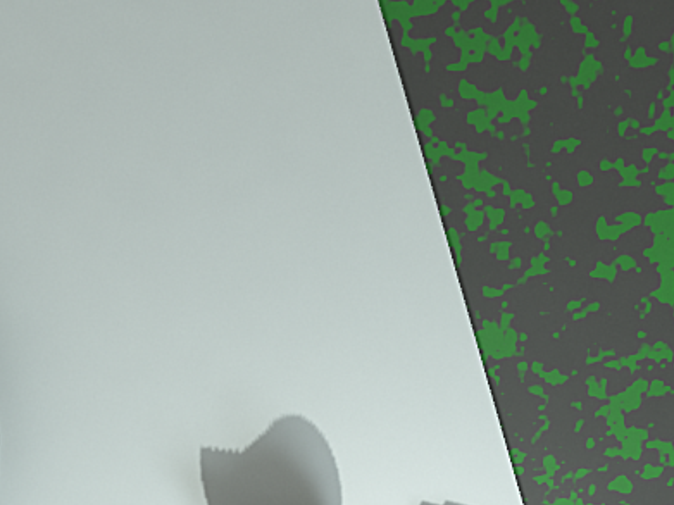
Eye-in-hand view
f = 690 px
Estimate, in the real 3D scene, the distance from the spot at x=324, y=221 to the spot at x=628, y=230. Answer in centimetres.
11.7 centimetres
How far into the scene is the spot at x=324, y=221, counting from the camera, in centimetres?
25.8 centimetres
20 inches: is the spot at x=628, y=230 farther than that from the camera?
no
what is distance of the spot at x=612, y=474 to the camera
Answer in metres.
0.307 metres
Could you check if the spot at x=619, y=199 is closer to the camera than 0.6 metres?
yes
